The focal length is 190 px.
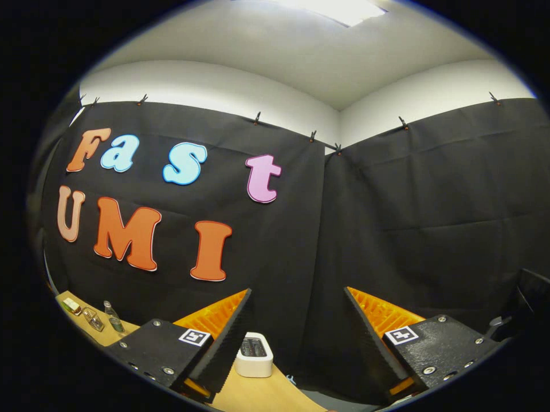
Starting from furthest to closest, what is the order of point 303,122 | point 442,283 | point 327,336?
point 303,122, point 327,336, point 442,283

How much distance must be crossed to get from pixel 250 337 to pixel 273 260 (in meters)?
0.41

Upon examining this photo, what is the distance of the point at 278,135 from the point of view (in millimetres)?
989

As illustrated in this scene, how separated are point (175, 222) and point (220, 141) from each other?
0.48 meters

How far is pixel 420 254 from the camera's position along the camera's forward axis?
0.47 meters

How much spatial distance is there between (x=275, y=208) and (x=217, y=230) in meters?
0.29

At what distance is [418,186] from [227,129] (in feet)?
3.08

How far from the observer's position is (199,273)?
0.67 meters

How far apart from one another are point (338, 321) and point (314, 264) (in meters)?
0.36

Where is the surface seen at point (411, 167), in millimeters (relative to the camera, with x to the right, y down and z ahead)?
(558, -187, 589)

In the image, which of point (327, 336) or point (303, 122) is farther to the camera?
point (303, 122)

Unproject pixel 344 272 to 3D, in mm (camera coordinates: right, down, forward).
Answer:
(315, 355, 758)

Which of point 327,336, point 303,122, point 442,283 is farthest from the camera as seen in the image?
point 303,122

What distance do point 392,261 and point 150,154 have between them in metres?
1.14

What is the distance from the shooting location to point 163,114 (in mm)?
722

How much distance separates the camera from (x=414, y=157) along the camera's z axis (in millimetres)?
585

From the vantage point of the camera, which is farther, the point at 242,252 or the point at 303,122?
the point at 303,122

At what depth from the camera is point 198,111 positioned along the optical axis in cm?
81.7

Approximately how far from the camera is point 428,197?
0.50 meters

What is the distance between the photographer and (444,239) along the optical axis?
15.70 inches

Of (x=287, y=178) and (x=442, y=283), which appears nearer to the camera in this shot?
(x=442, y=283)

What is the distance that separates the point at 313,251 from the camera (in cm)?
88.7

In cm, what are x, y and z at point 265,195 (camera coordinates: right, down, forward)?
(-4.4, -5.2, 84.3)
